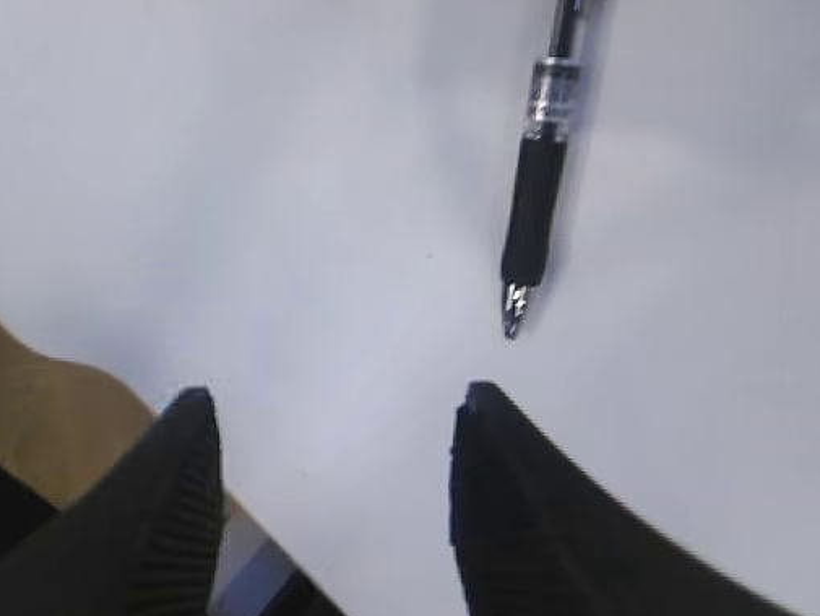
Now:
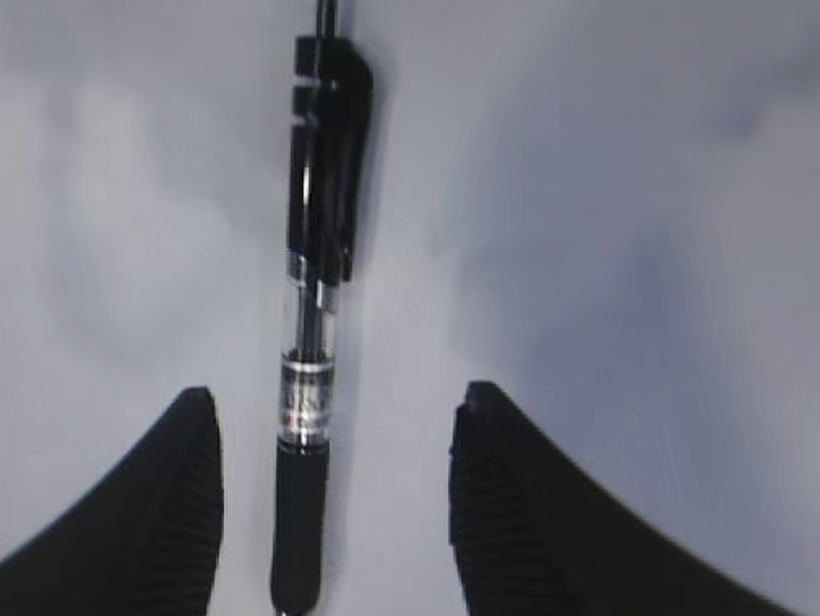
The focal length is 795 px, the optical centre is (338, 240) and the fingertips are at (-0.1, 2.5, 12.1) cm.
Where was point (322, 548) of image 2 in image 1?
[549, 237]
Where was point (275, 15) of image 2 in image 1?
out of view
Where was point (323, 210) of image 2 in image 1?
out of view
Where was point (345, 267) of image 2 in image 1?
out of view
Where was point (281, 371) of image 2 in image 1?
[534, 68]
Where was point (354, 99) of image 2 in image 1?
out of view
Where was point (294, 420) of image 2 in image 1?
[538, 109]
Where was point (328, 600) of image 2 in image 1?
[550, 290]
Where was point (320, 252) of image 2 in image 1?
out of view
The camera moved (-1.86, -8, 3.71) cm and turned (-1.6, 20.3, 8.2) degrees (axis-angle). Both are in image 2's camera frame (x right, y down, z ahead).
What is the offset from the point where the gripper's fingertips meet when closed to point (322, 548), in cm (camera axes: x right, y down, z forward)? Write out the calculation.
Same point in image 1: (549, 237)
Lens distortion: small
Without the rotation = (549, 237) rotated by (1.6, -20.3, -8.2) degrees = (259, 206)
Disparity in y = 206 - 548 = -342 px
Pixels from centre = 206 - 240 = -34 px
Depth = (focal length * move down - pixels from centre * move ahead) / disparity = (795 * (-8) - (-34) * 3.71) / (-342) = (-6360 - (-126.14)) / (-342) = -6233.86 / (-342) = 18.2 cm
Right of the camera = (x - centre x) * depth / focal length = (322 - 338) * 18.2 / 795 = -0.4 cm
Down from the camera = (y - centre y) * depth / focal length = (548 - 240) * 18.2 / 795 = 7.1 cm
From the fingertips = (right, down, depth) - fingertips = (-0.4, 7.1, 18.2) - (-0.1, 2.5, 12.1) = (-0.3, 4.6, 6.1) cm
Between the fingers? no
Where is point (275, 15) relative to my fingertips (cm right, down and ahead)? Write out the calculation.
Same point in image 1: out of view, so can't triangulate
Estimated depth ≈ 16.7 cm
Right of the camera = (x - centre x) * depth / focal length = (275 - 338) * 16.7 / 795 = -1.3 cm
Down from the camera = (y - centre y) * depth / focal length = (15 - 240) * 16.7 / 795 = -4.7 cm
From the fingertips = (right, down, depth) - fingertips = (-1.3, -4.7, 16.7) - (-0.1, 2.5, 12.1) = (-1.2, -7.2, 4.6) cm
Between the fingers? no
